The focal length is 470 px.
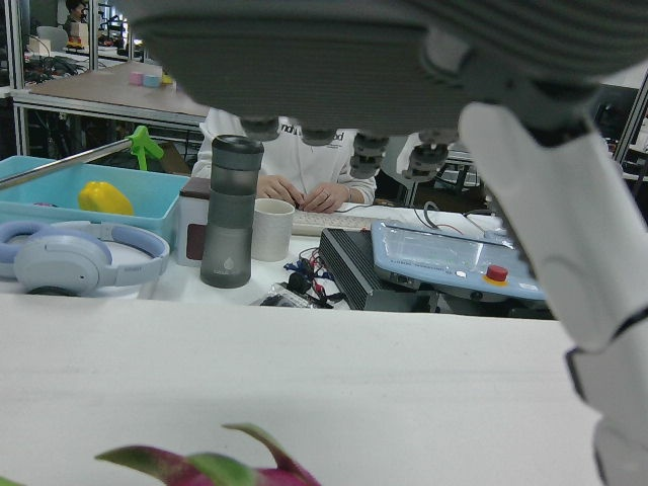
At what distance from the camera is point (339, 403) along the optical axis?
16.58 inches

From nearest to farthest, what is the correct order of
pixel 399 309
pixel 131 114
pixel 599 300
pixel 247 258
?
pixel 599 300, pixel 399 309, pixel 247 258, pixel 131 114

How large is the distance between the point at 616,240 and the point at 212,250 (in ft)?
2.225

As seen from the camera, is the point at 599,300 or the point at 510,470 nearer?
the point at 599,300

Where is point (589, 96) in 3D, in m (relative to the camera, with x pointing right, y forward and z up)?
(0.042, 0.075, 0.023)

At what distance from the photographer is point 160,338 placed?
0.466 m

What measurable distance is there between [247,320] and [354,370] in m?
0.132

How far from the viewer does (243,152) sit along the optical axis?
657mm

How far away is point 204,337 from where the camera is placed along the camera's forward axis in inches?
18.77

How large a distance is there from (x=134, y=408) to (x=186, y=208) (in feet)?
1.354

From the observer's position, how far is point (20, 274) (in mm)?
497

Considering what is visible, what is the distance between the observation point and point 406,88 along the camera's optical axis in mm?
96

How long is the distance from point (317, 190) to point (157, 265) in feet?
1.803

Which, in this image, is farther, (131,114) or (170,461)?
(131,114)

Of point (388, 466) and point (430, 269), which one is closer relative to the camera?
point (388, 466)

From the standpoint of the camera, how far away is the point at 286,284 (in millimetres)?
757

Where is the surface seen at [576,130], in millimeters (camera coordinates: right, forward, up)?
(42, 77, 18)

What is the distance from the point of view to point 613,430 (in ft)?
0.332

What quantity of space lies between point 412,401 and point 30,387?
0.329 m

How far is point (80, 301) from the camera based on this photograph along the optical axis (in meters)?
0.502

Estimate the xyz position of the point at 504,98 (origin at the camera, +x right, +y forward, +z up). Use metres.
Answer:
(0.030, 0.079, 0.024)

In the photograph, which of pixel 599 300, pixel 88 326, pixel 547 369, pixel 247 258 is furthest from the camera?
pixel 247 258

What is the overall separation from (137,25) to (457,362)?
19.22 inches
